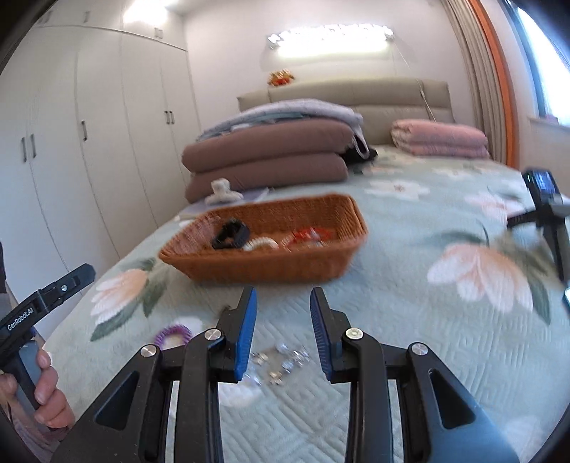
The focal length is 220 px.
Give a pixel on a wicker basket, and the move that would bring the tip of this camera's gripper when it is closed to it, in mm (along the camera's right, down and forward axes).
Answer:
[264,271], offset (-26, 5, 136)

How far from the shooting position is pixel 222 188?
0.646 m

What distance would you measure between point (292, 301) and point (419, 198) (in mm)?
426

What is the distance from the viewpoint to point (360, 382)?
2.13 inches

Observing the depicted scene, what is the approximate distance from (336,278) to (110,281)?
461 mm

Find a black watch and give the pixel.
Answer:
(231, 233)

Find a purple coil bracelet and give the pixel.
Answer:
(174, 331)

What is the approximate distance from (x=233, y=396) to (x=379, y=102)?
1.944 metres

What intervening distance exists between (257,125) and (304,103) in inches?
11.33

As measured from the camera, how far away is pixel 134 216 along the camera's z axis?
1183 mm

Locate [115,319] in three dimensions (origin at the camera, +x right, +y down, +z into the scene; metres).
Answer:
(-0.269, 0.132, 0.254)

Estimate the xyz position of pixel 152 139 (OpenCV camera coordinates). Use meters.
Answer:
(-0.986, -0.733, 1.301)

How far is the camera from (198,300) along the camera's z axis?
280mm

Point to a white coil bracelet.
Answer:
(262, 244)

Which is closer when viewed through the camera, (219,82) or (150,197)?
(150,197)

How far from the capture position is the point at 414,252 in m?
0.285

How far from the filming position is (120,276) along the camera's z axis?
0.380 meters

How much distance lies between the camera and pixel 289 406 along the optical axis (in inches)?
5.43

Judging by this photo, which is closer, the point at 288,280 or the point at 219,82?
the point at 288,280

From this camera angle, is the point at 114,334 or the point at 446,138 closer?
the point at 114,334

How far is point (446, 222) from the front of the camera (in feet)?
1.116
